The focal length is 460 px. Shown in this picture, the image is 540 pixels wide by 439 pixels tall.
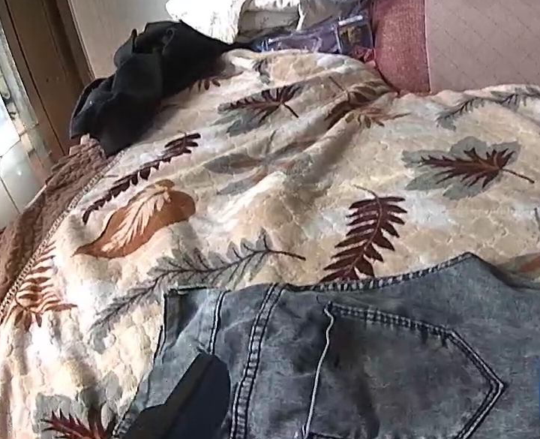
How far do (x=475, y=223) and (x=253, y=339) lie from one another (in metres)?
0.258

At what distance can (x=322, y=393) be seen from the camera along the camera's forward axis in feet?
0.903

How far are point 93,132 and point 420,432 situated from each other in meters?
0.711

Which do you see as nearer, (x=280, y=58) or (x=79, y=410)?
(x=79, y=410)

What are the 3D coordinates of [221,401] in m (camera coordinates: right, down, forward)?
(-0.014, 0.047, 0.113)

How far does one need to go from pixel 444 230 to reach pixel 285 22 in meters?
0.529

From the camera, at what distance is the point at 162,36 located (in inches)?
32.28

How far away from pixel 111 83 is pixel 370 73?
473 millimetres

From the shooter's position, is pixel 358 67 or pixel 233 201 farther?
pixel 358 67

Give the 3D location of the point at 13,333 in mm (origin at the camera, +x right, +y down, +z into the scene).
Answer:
(-293, 118, 446)

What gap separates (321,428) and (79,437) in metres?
0.217

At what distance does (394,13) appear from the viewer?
0.716 m

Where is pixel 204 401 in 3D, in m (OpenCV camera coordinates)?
(-0.017, 0.043, 0.105)

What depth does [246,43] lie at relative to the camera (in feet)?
2.729

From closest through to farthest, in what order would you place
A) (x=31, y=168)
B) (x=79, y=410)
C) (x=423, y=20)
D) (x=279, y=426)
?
(x=279, y=426), (x=79, y=410), (x=423, y=20), (x=31, y=168)

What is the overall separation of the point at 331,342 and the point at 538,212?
10.88 inches

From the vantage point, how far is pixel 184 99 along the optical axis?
32.50 inches

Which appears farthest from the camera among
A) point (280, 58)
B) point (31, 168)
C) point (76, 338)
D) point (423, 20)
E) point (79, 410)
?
point (31, 168)

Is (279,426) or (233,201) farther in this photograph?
(233,201)

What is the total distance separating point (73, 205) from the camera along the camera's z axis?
646 millimetres

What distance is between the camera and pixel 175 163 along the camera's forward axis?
0.658 metres

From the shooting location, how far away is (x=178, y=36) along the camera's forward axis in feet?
2.668

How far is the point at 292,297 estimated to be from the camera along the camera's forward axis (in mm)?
361
